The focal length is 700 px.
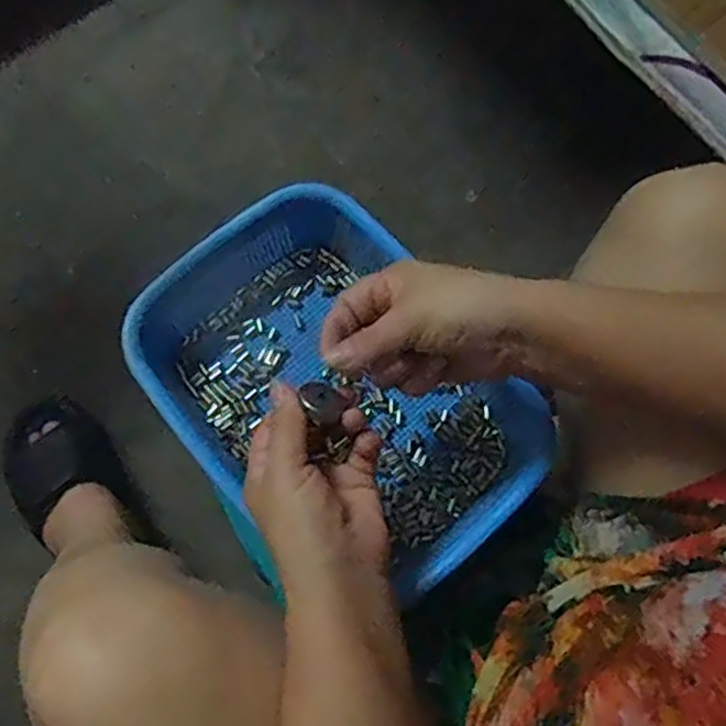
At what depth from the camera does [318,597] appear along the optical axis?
1.190 ft

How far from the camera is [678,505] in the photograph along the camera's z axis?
44.3 centimetres

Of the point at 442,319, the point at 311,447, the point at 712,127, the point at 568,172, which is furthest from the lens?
the point at 568,172

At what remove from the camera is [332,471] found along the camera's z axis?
17.01 inches

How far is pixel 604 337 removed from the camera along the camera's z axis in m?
0.385

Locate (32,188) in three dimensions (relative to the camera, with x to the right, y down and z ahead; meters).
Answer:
(-0.445, -0.235, 0.946)

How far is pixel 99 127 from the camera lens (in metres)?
0.948

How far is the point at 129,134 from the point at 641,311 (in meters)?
0.781

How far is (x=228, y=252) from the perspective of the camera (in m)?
0.576

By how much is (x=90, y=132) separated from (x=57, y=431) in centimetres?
42.2

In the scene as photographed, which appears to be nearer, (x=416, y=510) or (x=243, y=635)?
(x=243, y=635)

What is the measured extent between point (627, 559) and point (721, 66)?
35.2cm

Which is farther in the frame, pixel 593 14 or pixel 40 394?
pixel 40 394

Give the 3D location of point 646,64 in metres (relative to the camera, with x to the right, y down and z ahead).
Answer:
(0.216, -0.227, 0.535)

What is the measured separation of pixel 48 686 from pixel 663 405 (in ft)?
1.137

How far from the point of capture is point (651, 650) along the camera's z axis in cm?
34.5

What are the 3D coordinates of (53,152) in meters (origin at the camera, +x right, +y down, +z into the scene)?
(-0.418, -0.284, 0.948)

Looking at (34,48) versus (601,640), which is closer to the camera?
(601,640)

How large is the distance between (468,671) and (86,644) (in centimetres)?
25.4

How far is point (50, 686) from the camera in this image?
0.336 metres

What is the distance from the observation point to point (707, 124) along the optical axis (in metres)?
0.524

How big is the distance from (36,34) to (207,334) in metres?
0.646

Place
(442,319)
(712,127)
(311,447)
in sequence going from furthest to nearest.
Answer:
(712,127) → (311,447) → (442,319)
